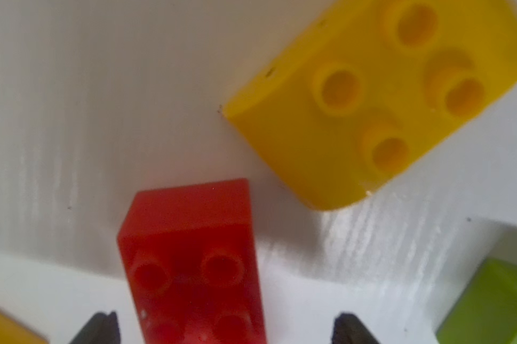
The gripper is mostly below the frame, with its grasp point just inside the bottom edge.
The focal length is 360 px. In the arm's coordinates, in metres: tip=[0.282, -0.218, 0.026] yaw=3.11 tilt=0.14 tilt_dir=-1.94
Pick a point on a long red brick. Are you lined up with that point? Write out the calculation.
Long red brick: at (194, 310)
Spot straight below the gripper: (226, 332)
Offset right in the image ≈ -0.008 m
Offset up in the image ≈ 0.016 m
Image right, in the arm's axes = (cos(yaw), sin(yaw)) = (cos(3.11), sin(3.11)) = (-1.000, 0.032)
Image up, in the arm's axes = (-sin(yaw), cos(yaw)) = (-0.032, -1.000)
Move = offset right * image right + offset up * image up = -0.008 * (-1.000, 0.032) + 0.016 * (-0.032, -1.000) = (0.007, -0.016) m
Target = tip + move = (0.282, -0.218) + (0.007, -0.016) = (0.289, -0.234) m
Distance to move = sqrt(0.007^2 + (-0.016)^2) = 0.017 m
Lined up (within 0.02 m)? 0.017 < 0.02, so yes
